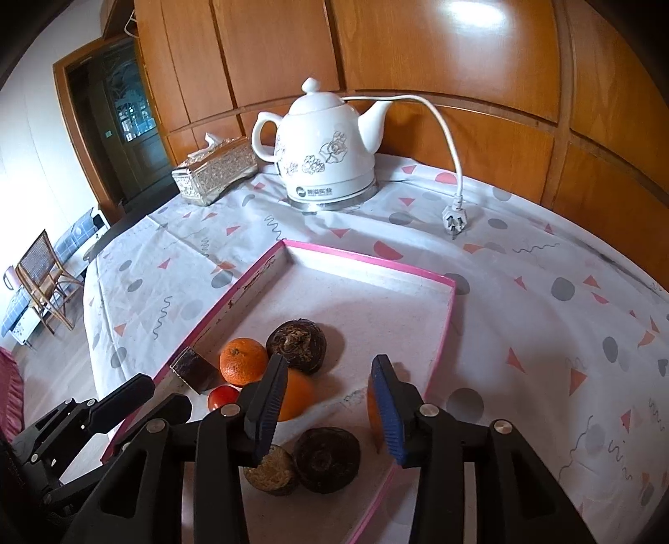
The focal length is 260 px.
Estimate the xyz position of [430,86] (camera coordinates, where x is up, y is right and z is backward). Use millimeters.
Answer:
(316, 157, -278)

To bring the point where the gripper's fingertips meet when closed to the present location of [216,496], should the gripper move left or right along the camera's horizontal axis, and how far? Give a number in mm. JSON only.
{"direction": "left", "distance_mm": 27}

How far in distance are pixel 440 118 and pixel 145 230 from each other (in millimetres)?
607

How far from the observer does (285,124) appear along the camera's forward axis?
30.7cm

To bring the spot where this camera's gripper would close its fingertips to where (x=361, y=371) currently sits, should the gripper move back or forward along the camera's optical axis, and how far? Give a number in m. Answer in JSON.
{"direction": "forward", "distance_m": 0.059}

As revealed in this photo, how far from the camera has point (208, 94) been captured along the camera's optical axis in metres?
0.584

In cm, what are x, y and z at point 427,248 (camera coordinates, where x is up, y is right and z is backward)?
(4.7, 10.8, -26.3)

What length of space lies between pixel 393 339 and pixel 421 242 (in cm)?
12.3

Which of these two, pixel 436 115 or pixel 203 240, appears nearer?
pixel 436 115

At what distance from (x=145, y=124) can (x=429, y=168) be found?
4616 millimetres

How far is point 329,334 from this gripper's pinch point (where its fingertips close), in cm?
8.7

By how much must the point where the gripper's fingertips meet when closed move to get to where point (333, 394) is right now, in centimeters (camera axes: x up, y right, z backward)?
(-3.9, 0.2, -4.9)

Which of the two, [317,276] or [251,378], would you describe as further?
[317,276]

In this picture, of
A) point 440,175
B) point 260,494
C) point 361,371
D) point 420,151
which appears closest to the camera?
point 260,494

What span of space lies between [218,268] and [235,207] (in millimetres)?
178

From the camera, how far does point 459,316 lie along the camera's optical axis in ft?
0.677

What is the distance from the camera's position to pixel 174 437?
2.41 inches

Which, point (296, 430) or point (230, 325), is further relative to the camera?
point (230, 325)

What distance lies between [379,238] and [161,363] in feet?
0.920

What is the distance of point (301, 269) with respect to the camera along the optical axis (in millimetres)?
278

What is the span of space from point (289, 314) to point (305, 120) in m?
0.257

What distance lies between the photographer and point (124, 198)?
113.03 inches

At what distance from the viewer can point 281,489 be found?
116 mm

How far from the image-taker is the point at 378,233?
0.298m

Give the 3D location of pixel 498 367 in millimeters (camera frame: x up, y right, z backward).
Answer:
(-61, 138, -169)

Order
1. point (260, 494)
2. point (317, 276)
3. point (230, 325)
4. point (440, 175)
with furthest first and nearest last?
point (440, 175) → point (317, 276) → point (230, 325) → point (260, 494)

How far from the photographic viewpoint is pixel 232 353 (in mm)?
174
